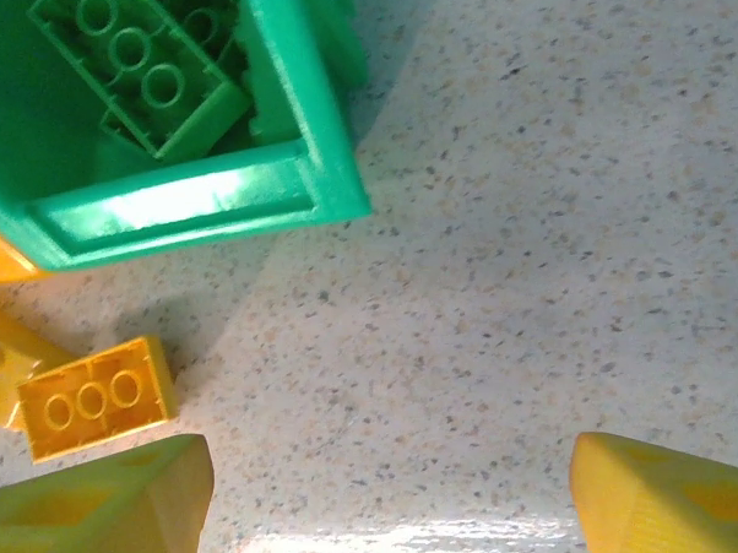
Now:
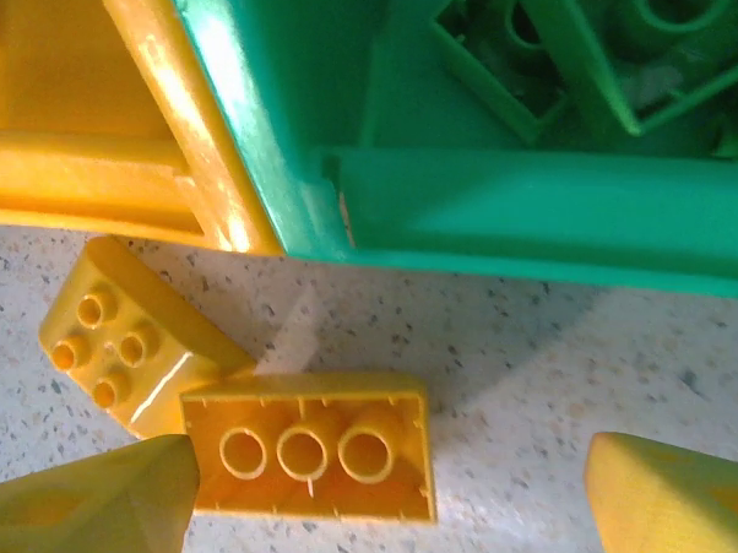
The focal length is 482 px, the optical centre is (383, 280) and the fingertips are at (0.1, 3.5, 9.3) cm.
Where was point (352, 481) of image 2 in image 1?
[121, 408]
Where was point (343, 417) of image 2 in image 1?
[112, 369]
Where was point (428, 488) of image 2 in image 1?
[159, 398]
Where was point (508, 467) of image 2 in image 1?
[241, 388]
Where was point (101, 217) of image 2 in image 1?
out of view
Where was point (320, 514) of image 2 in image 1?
[105, 437]
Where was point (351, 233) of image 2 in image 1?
[62, 246]
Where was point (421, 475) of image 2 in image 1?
[157, 392]
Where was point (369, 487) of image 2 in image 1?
[133, 411]
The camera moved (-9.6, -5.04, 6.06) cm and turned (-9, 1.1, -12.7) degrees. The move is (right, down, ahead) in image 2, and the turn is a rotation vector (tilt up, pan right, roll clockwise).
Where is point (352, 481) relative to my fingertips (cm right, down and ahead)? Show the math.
In image 1: (121, 408)
Lens distortion: small
With the camera's turn undone = (121, 408) rotated by (9, -1.1, 12.7) degrees = (101, 271)
Disparity in x = 101 - 352 = -251 px
Pixels from centre = 101 - 383 = -282 px
Depth = (focal length × move right - pixels from centre × move ahead) / disparity = (482 × (-9.6) - (-282) × 6.06) / (-251) = (-4627.2 - (-1708.92)) / (-251) = -2918.28 / (-251) = 11.6 cm
Right of the camera = (x - centre x) × depth / focal length = (352 - 383) × 11.6 / 482 = -0.7 cm
Down from the camera = (y - centre y) × depth / focal length = (481 - 280) × 11.6 / 482 = 4.8 cm
From the fingertips = (right, down, depth) - fingertips = (-0.7, 4.8, 11.6) - (0.1, 3.5, 9.3) = (-0.8, 1.3, 2.3) cm
Between the fingers? no
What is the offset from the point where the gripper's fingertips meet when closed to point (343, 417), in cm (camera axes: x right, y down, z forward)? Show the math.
In image 1: (112, 369)
Lens distortion: small
With the camera's turn undone = (112, 369) rotated by (9, -1.1, 12.7) degrees = (97, 231)
Disparity in x = 97 - 343 = -246 px
Pixels from centre = 97 - 383 = -286 px
Depth = (focal length × move right - pixels from centre × move ahead) / disparity = (482 × (-9.6) - (-286) × 6.06) / (-246) = (-4627.2 - (-1733.16)) / (-246) = -2894.04 / (-246) = 11.8 cm
Right of the camera = (x - centre x) × depth / focal length = (343 - 383) × 11.8 / 482 = -1.0 cm
Down from the camera = (y - centre y) × depth / focal length = (417 - 280) × 11.8 / 482 = 3.4 cm
From the fingertips = (right, down, depth) - fingertips = (-1.0, 3.4, 11.8) - (0.1, 3.5, 9.3) = (-1.1, -0.1, 2.5) cm
Between the fingers? no
